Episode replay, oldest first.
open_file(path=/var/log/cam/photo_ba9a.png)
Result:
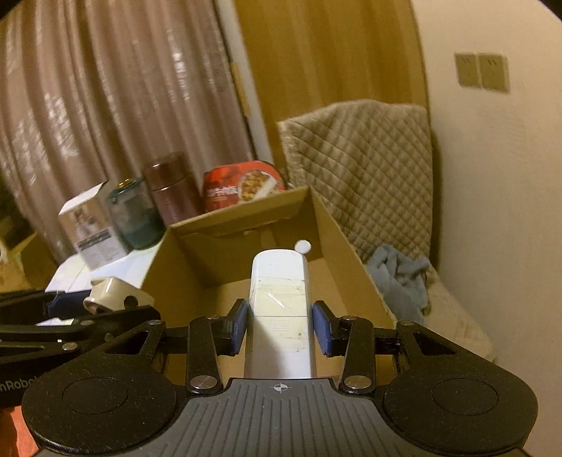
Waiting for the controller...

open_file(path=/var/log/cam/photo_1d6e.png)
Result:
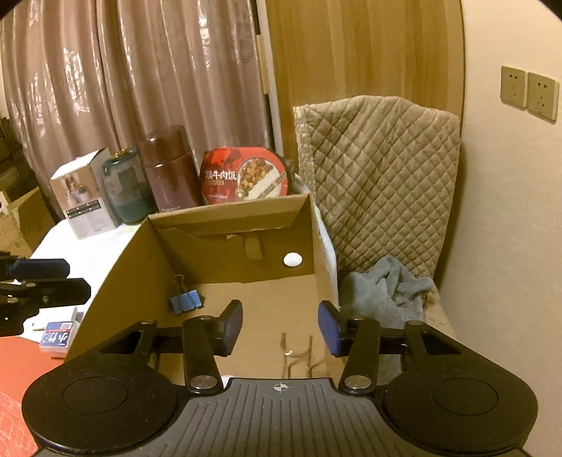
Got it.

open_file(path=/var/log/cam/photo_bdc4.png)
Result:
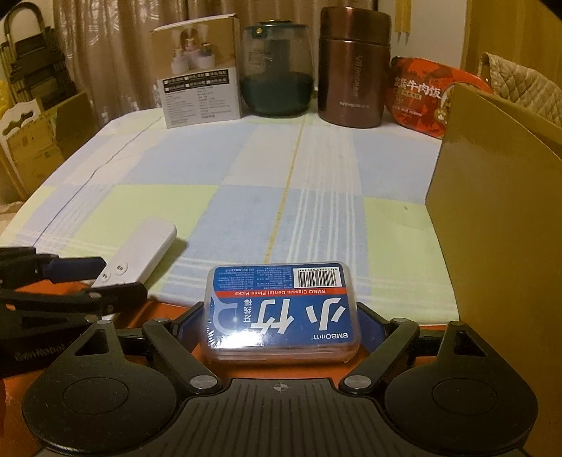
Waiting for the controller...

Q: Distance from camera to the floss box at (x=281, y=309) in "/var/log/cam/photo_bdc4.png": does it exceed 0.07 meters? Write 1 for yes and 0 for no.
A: 1
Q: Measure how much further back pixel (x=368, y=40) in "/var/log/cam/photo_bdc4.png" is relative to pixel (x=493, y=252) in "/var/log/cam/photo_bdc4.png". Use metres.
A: 0.156
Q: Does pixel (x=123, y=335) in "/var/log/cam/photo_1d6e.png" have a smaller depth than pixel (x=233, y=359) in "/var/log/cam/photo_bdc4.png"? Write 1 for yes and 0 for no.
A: 1
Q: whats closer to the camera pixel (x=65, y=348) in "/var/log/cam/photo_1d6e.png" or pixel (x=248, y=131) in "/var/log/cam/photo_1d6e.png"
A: pixel (x=65, y=348) in "/var/log/cam/photo_1d6e.png"
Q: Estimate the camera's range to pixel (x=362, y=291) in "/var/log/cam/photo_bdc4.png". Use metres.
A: 0.174
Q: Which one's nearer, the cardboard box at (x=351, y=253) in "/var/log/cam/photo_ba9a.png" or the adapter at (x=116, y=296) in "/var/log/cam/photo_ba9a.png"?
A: adapter
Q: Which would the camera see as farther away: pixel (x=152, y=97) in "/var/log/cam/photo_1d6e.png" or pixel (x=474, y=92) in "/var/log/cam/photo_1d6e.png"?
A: pixel (x=152, y=97) in "/var/log/cam/photo_1d6e.png"
